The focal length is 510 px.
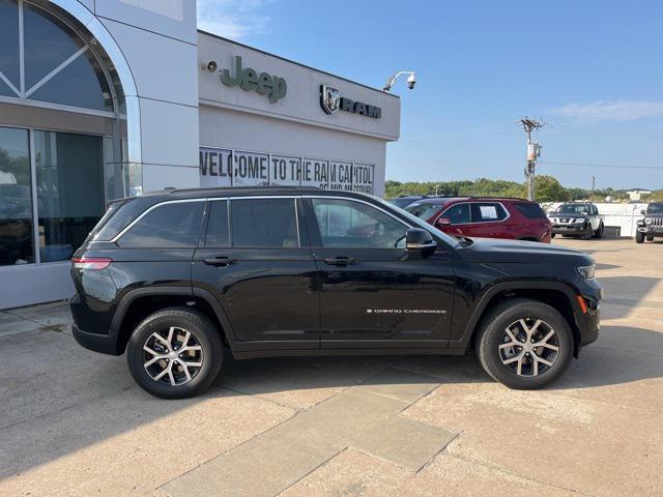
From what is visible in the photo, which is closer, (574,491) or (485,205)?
(574,491)

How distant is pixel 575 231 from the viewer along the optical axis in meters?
23.9

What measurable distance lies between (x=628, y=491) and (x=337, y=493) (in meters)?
1.69

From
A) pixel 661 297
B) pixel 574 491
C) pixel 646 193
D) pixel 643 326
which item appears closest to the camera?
pixel 574 491

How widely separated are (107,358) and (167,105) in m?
4.48

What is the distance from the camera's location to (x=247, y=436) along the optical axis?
3674 mm

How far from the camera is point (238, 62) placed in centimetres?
1034

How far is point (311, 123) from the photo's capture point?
12.5 meters

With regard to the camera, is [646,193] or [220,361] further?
[646,193]

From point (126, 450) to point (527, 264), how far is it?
11.4ft

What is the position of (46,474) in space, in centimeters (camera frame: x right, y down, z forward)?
(-178, 141, 320)

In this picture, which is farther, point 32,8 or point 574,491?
point 32,8

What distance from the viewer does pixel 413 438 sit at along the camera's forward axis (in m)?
3.62

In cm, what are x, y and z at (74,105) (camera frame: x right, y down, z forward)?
(-390, -217, 777)

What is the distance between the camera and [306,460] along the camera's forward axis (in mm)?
3332

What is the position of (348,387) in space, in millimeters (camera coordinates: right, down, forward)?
(152, 1235, 4547)

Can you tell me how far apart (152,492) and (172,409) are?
1198mm

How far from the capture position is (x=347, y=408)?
13.5ft

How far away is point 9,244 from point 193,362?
17.3 ft

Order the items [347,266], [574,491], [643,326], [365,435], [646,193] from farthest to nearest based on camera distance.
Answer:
1. [646,193]
2. [643,326]
3. [347,266]
4. [365,435]
5. [574,491]

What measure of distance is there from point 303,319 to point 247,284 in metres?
0.56

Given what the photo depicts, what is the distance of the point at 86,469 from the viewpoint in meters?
3.24

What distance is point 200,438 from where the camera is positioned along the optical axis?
3658 millimetres
